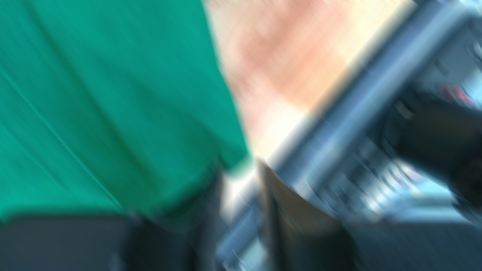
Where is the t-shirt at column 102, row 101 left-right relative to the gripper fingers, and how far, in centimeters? Estimate: 6.6 centimetres to the left.
